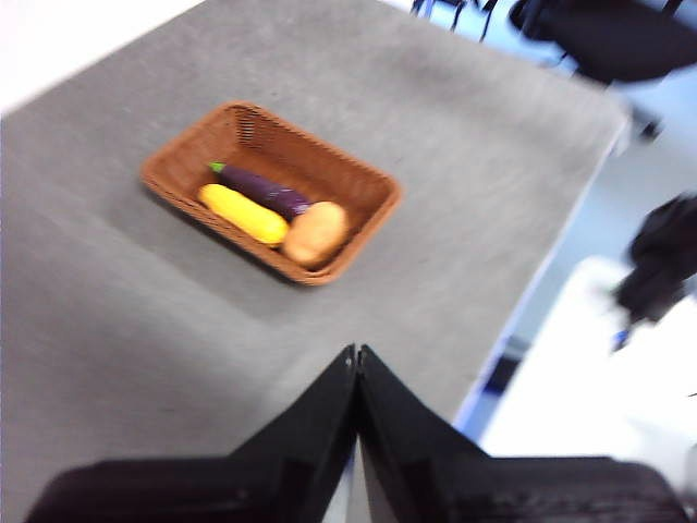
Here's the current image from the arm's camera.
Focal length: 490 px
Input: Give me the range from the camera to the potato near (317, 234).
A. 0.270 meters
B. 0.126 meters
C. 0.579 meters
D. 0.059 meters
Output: C
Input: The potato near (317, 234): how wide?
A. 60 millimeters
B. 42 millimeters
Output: A
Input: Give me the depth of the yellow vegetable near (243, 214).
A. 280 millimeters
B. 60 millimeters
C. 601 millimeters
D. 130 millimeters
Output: C
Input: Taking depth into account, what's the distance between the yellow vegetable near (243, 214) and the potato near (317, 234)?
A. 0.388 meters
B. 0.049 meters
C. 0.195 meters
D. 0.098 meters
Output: D
